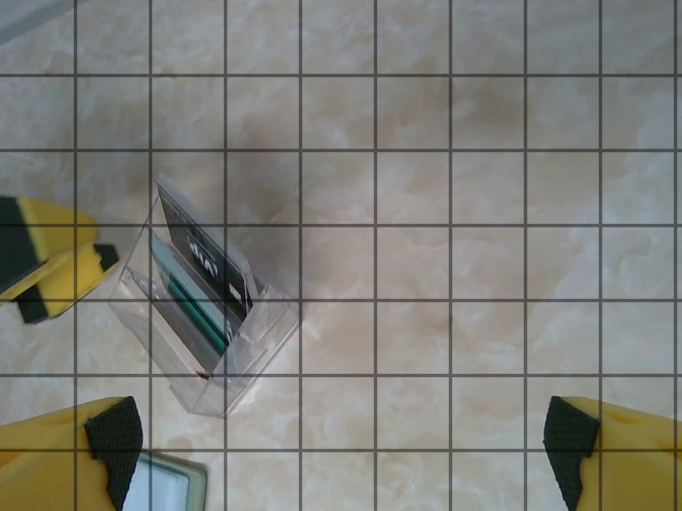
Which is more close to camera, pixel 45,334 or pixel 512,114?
Pixel 512,114 is closest.
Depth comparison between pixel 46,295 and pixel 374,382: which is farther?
Pixel 46,295 sits farther back.
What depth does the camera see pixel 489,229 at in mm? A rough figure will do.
It's roughly 240 millimeters from the lens.
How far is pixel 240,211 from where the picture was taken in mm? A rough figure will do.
About 309 millimeters from the camera.
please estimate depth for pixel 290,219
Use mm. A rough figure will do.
Estimated at 292 millimeters.
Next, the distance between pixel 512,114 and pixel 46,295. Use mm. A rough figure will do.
The distance is about 336 millimeters.
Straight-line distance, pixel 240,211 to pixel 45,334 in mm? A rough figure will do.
roughly 230 millimeters
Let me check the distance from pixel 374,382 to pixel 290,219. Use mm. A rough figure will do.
Somewhere around 122 millimeters.
